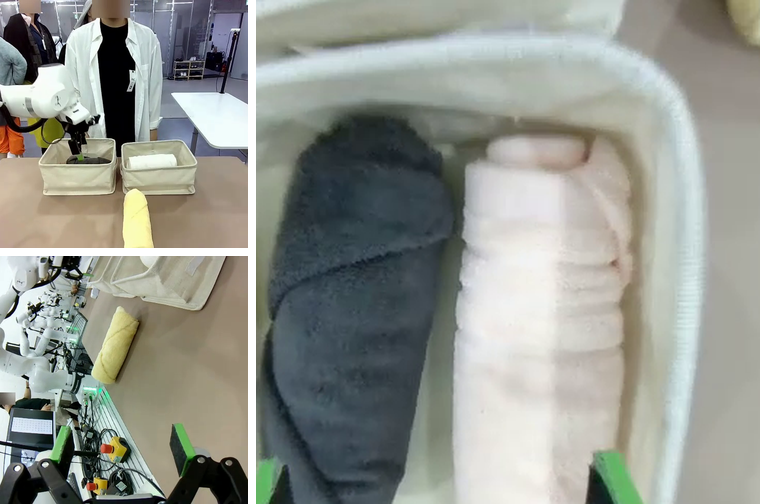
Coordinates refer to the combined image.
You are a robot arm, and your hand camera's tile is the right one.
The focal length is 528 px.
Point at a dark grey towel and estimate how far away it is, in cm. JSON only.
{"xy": [355, 316], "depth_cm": 21.9}
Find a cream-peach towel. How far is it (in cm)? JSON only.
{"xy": [541, 342], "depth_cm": 20.9}
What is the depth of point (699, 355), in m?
0.264
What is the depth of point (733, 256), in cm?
24.8
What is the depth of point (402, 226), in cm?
21.0
